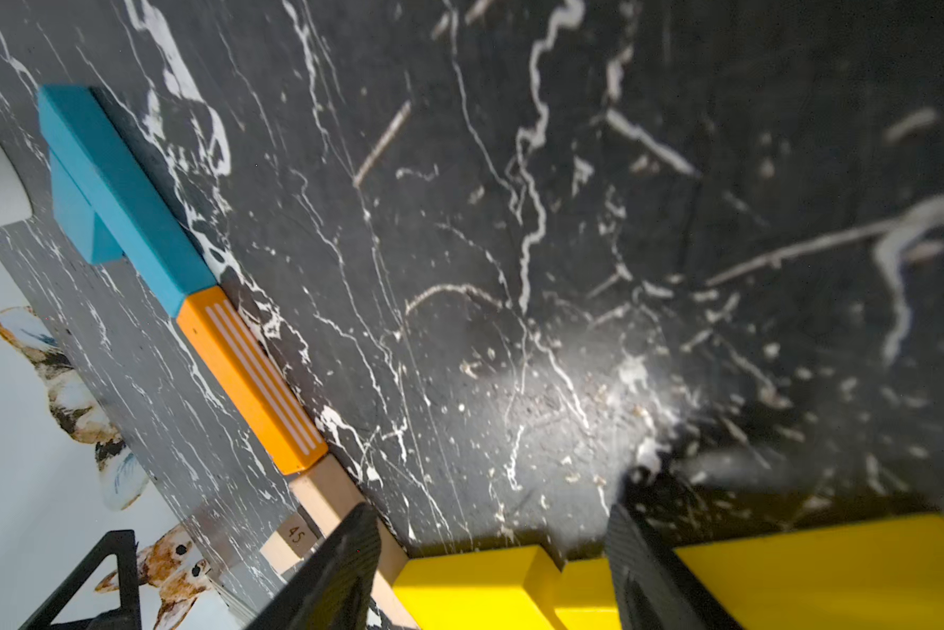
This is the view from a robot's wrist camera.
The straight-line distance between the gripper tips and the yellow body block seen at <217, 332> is 14.2 centimetres.
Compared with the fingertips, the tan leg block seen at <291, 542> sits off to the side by 13.2 centimetres left.
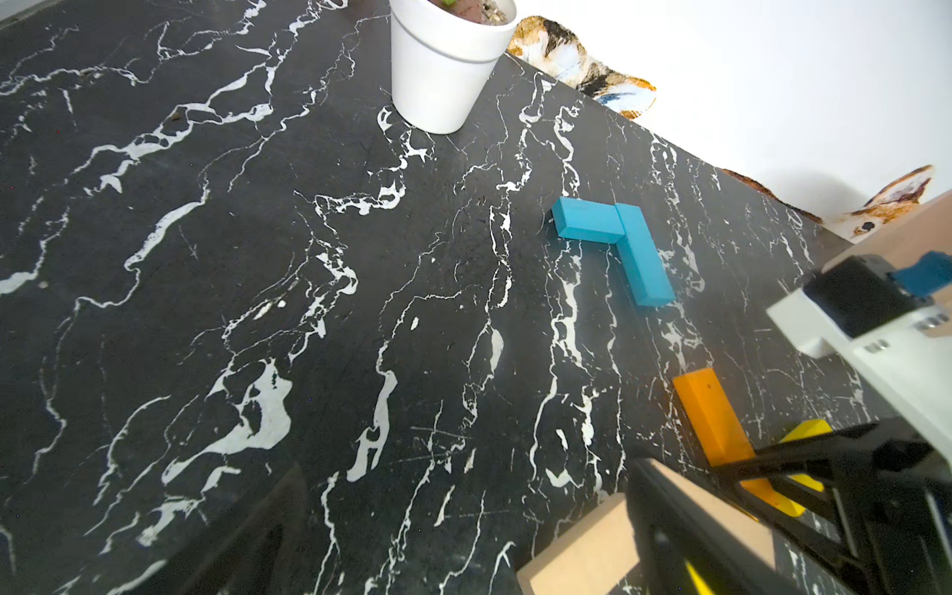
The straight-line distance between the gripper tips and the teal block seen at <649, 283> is 22.9 centimetres.
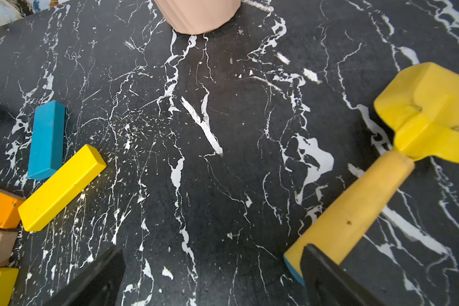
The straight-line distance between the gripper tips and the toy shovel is 17.2 centimetres.
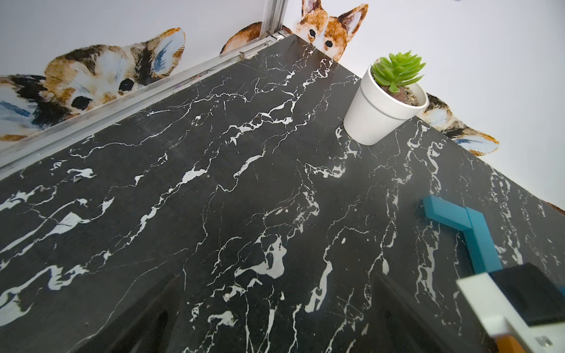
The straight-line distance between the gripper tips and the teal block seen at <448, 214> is 29.8 centimetres.
